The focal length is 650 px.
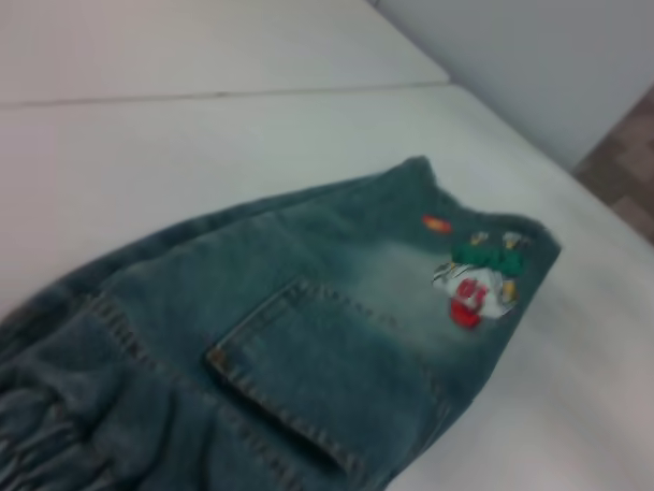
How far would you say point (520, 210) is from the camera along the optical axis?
2.307 feet

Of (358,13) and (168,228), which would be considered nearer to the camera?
(168,228)

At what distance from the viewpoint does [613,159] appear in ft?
11.895

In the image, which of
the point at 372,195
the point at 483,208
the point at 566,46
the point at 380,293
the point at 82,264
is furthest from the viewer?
the point at 566,46

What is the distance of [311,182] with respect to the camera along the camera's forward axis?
1.750 feet

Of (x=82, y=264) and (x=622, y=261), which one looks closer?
(x=82, y=264)

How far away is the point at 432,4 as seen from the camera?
954 millimetres

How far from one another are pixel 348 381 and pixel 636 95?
2.146 ft

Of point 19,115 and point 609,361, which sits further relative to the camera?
point 609,361

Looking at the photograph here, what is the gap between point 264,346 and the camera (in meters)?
0.343

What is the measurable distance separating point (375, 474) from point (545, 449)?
0.160m

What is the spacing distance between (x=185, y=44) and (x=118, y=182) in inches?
9.08

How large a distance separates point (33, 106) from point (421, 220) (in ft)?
1.002

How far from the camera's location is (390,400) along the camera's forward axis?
1.191 ft

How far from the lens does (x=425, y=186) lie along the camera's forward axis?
0.594 metres

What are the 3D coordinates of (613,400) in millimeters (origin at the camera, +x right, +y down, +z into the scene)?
(224, 121, 517)

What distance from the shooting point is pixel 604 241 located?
756 millimetres

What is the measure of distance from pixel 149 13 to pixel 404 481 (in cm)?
47.1

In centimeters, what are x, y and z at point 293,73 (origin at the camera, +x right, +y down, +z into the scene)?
(-3.4, -17.6, 67.0)

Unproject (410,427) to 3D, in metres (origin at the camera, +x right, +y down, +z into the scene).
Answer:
(0.046, 0.100, 0.360)

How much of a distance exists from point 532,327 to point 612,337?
0.105 meters

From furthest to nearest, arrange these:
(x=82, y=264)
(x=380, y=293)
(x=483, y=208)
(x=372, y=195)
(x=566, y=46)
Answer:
(x=566, y=46)
(x=483, y=208)
(x=372, y=195)
(x=380, y=293)
(x=82, y=264)

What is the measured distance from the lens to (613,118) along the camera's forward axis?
33.37 inches
